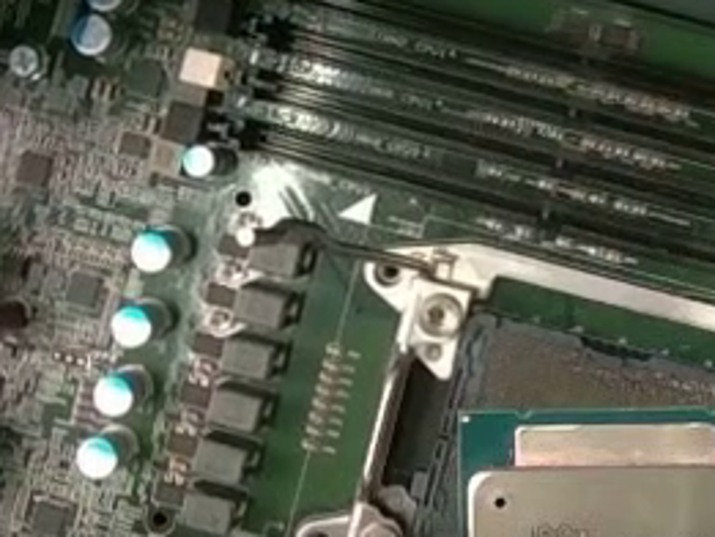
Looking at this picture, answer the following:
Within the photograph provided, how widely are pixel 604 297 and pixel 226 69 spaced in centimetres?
8.4

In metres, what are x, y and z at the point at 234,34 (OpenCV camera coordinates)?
(-0.023, -0.044, 0.207)

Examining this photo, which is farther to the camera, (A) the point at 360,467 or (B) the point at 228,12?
(A) the point at 360,467

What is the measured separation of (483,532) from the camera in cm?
15.6

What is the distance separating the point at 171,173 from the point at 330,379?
5.2 centimetres

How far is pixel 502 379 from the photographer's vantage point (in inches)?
8.43

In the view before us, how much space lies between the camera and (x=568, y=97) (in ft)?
0.679

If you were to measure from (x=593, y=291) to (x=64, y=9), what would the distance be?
4.75 inches

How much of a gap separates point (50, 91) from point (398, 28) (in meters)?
0.072

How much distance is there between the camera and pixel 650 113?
0.204 meters

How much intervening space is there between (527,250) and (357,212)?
0.113ft

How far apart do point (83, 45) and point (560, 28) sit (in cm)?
9.3

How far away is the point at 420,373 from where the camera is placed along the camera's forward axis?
218 millimetres

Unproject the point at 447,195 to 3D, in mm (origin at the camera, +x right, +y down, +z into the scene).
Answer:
(18, -14, 213)

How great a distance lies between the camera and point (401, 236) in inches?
8.55

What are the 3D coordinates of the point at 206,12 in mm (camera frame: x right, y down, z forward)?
(-28, -48, 204)

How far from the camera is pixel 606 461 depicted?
0.510 ft

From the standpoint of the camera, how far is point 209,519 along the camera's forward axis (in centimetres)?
22.3

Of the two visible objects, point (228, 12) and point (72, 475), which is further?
point (72, 475)

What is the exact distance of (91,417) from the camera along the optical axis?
0.233m
